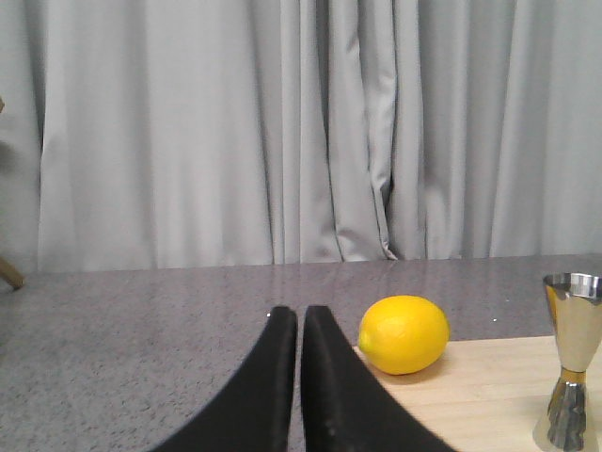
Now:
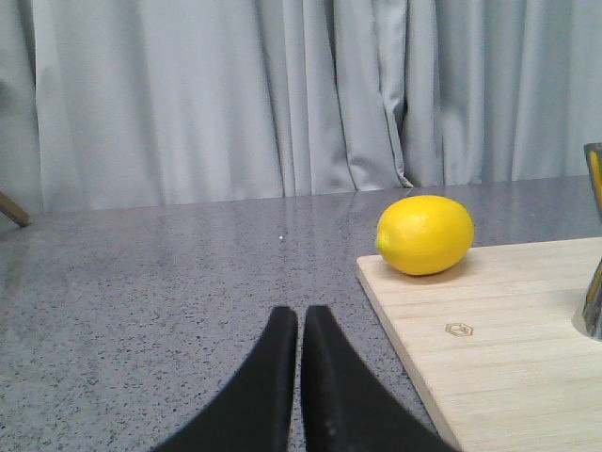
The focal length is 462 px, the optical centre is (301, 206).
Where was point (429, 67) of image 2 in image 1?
[414, 150]
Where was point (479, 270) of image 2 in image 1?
[453, 370]
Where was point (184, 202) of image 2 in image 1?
[176, 266]
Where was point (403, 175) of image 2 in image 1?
[387, 248]
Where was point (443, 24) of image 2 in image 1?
[428, 110]
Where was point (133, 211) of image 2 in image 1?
[125, 274]
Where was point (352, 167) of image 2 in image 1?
[339, 238]
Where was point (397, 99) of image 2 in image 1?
[384, 178]
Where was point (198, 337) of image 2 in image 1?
hidden
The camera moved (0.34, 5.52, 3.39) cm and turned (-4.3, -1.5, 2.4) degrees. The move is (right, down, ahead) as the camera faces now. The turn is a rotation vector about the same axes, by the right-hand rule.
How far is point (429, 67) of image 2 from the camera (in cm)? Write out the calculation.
Same point in image 1: (414, 150)
Lens distortion: small
Corrected for the turn = (414, 150) rotated by (4.3, 1.5, -2.4) degrees = (425, 109)
Shift in y = 109 − 67 = 42 px
Pixels from centre = 109 − 206 = -97 px
Depth = (focal length × move down − pixels from centre × move ahead) / shift = (462 × 5.52 − (-97) × 3.39) / 42 = (2550.24 − (-328.83)) / 42 = 2879.07 / 42 = 68.5 cm
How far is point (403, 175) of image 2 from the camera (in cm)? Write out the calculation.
Same point in image 1: (387, 248)
Lens distortion: small
Corrected for the turn = (387, 248) rotated by (4.3, 1.5, -2.4) degrees = (400, 209)
Shift in y = 209 − 175 = 34 px
Pixels from centre = 209 − 206 = 3 px
Depth = (focal length × move down − pixels from centre × move ahead) / shift = (462 × 5.52 − 3 × 3.39) / 34 = (2550.24 − 10.17) / 34 = 2540.07 / 34 = 74.7 cm
